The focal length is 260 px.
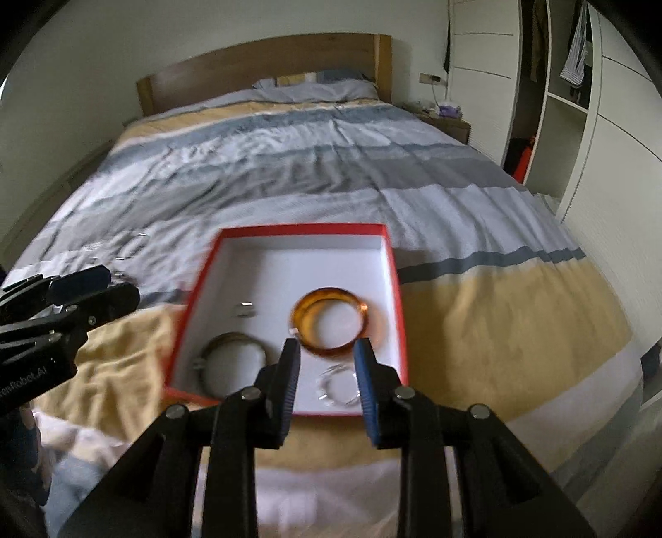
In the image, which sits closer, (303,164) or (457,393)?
(457,393)

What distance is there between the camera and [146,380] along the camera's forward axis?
0.655 ft

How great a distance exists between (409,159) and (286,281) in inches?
16.46

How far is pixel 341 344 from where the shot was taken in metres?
0.23

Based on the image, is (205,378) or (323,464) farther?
(205,378)

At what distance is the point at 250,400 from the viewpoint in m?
0.07

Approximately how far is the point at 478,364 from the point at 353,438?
132mm

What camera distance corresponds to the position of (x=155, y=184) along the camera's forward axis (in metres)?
0.53

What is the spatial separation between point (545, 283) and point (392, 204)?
0.26 m

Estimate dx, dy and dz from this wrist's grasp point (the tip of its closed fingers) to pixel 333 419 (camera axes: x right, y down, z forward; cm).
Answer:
(0.4, 7.6, 5.2)

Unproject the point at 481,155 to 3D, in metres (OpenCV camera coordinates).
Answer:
(0.419, -0.334, 0.539)

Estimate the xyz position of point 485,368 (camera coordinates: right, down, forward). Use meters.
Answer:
(0.148, 0.083, 0.194)

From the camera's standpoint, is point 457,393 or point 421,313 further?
point 421,313

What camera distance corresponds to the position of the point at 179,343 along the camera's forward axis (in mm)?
208

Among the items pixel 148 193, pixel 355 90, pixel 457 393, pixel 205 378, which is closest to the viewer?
pixel 457 393

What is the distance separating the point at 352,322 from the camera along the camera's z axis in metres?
0.25

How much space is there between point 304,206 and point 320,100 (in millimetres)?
1197

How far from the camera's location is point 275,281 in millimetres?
287

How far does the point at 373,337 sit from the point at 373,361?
14.1 cm

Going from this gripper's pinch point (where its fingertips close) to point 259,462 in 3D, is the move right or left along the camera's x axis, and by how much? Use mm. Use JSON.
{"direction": "left", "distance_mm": 54}

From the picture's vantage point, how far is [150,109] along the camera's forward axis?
1.24 metres

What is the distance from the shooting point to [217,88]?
125.4 cm

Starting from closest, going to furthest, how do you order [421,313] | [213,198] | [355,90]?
[421,313] < [213,198] < [355,90]

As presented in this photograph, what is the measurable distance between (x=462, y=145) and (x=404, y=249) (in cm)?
54.1

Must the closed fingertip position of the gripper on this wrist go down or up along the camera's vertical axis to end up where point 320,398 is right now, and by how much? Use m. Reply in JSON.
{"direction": "down", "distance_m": 0.067}

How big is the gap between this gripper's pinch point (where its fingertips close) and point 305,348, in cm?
10.6

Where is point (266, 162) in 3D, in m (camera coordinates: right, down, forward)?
(-0.142, -0.269, 0.533)
